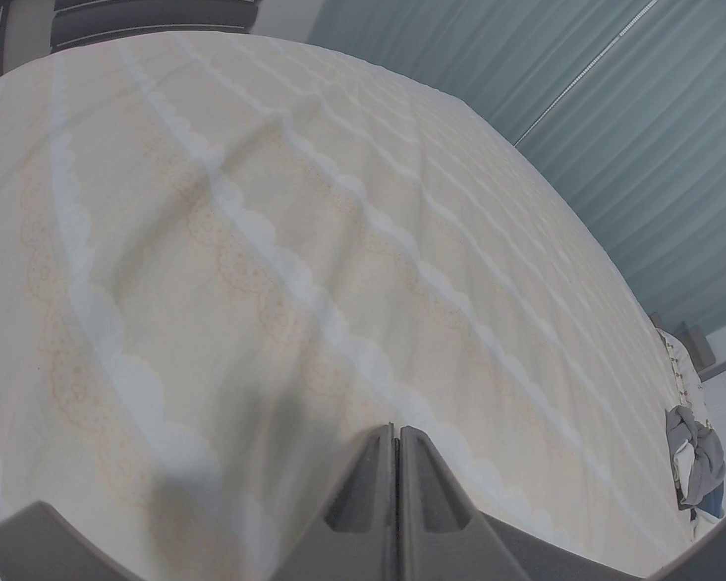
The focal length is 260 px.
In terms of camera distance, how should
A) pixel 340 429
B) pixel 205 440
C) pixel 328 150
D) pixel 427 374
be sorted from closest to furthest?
pixel 205 440 → pixel 340 429 → pixel 427 374 → pixel 328 150

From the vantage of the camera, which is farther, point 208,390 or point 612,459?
point 612,459

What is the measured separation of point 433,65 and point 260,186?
1.68 meters

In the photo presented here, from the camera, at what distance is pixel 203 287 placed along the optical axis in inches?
3.81

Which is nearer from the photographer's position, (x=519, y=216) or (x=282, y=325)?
(x=282, y=325)

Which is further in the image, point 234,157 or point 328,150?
point 328,150

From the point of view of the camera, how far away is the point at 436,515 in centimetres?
4.8

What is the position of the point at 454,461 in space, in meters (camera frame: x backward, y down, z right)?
(-0.099, 0.079, 0.040)

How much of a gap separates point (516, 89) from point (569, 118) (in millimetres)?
315

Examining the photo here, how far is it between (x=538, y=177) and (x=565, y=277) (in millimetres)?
683

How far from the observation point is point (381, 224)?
0.543ft

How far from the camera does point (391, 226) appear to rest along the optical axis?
6.67 inches

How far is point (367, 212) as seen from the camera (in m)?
0.17

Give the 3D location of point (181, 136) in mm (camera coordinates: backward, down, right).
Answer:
(-132, -97, -117)

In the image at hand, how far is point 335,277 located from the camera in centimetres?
12.7

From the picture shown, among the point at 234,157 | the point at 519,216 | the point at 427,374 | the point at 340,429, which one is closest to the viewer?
the point at 340,429

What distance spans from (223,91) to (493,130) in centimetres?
105.6

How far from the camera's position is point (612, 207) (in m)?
0.93

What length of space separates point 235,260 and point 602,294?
1.964 ft

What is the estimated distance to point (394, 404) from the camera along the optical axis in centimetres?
10.5

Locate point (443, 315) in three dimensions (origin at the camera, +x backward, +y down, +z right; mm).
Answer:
(-146, 15, 47)

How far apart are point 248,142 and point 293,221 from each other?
0.08 m

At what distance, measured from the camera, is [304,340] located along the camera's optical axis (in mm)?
104
